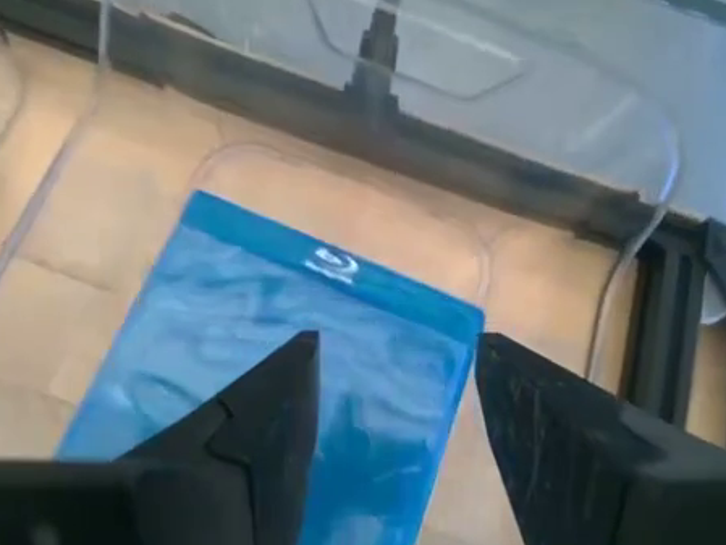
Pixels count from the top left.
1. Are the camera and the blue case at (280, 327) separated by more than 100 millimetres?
Yes
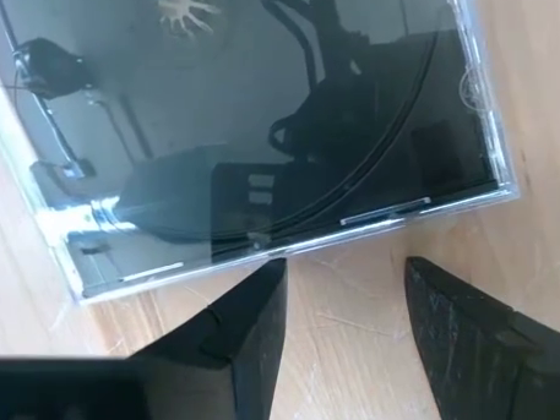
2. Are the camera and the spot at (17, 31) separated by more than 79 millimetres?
Yes
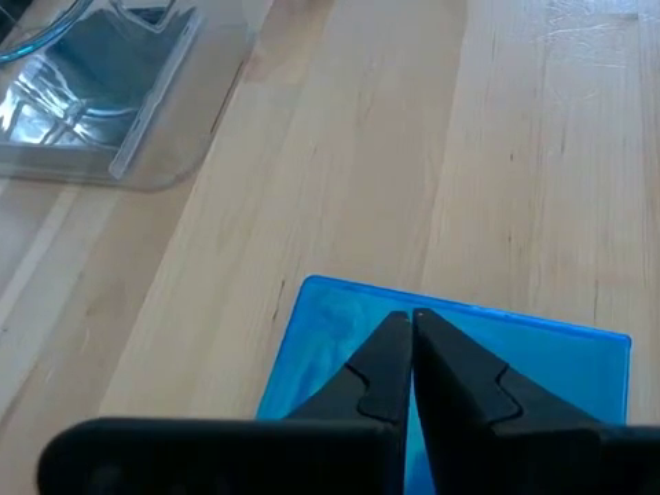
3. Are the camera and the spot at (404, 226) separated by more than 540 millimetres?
No
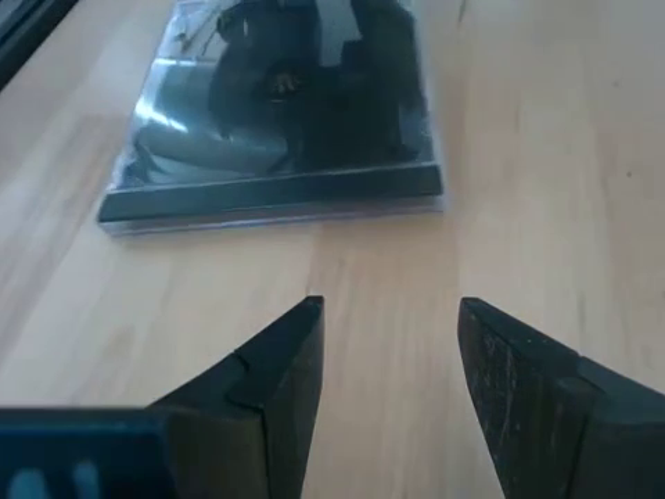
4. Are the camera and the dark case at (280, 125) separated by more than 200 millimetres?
No
